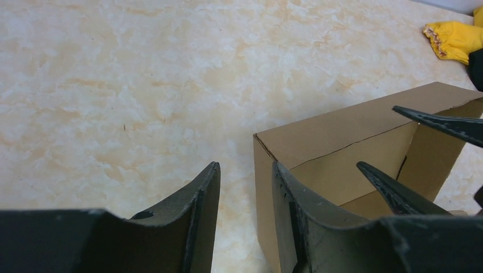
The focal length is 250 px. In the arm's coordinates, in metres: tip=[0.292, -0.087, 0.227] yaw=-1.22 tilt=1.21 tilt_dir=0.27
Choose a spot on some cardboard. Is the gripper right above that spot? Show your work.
Cardboard: pixel (319, 145)
Going straight down, the gripper lands at: (214, 198)
Gap right in the picture ≈ 0.075 m
Gap up in the picture ≈ 0.032 m
Picture right, in the arm's axes = (cos(yaw), sin(yaw)) = (cos(-1.22), sin(-1.22)) = (0.344, -0.939)
Picture up, in the arm's axes = (-sin(yaw), cos(yaw)) = (0.939, 0.344)
Move = gap right × picture right + gap up × picture up = 0.075 × (0.344, -0.939) + 0.032 × (0.939, 0.344) = (0.056, -0.059) m
Target = tip + move = (0.292, -0.087) + (0.056, -0.059) = (0.348, -0.146) m
Distance to move = √(0.056² + (-0.059)²) = 0.081 m
Lined up (within 0.02 m)? 0.081 ≥ 0.02, so no
